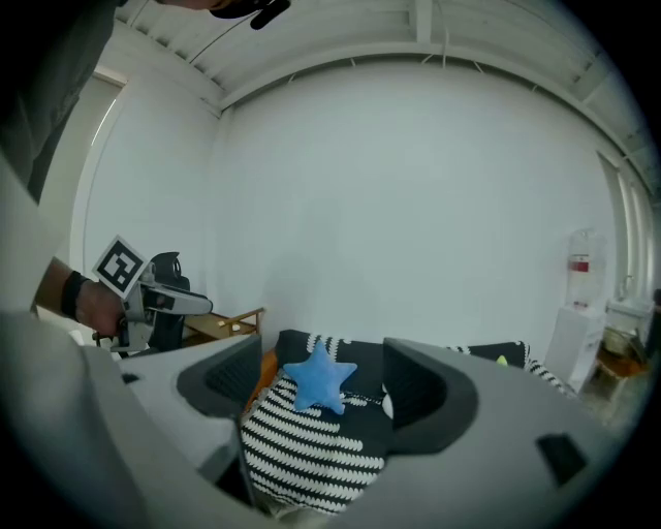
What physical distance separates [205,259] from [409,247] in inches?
61.85

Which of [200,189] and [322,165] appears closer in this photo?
[322,165]

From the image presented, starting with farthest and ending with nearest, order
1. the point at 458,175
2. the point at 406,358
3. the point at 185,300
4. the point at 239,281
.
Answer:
the point at 239,281
the point at 458,175
the point at 185,300
the point at 406,358

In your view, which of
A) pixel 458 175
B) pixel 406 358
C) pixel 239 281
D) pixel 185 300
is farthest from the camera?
pixel 239 281

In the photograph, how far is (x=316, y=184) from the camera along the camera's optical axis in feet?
2.828

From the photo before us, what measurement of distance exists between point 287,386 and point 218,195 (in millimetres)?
1519

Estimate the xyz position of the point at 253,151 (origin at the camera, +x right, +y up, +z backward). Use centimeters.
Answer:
(-54.7, 90.3, -102.0)

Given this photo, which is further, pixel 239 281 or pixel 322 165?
pixel 239 281

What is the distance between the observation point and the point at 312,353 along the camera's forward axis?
74.6cm

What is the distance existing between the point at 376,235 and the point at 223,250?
3.683 ft

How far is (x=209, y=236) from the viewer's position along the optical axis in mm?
1190

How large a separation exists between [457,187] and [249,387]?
103.0 centimetres

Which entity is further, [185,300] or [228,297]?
[228,297]

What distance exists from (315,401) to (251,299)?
75.6cm

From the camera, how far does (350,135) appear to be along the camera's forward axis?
785mm

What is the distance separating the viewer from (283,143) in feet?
3.055

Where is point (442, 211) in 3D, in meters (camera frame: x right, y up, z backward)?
(0.604, 0.270, -0.649)

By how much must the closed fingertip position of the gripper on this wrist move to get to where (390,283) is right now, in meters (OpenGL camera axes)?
(0.352, -0.042, -0.639)

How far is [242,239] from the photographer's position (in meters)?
1.051

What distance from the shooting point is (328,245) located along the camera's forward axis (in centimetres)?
84.7

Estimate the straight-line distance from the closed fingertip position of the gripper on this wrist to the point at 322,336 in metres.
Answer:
0.833

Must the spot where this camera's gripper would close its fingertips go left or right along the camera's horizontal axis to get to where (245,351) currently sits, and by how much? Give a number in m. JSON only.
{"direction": "left", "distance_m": 0.032}

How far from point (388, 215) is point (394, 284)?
1.159 ft

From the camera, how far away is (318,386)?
0.608m

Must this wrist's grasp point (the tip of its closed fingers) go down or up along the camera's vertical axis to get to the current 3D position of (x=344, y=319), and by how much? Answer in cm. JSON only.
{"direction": "down", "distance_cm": 24.8}

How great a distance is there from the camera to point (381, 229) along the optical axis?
2.479 ft

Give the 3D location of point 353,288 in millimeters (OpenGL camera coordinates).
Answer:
(165, -126, -807)
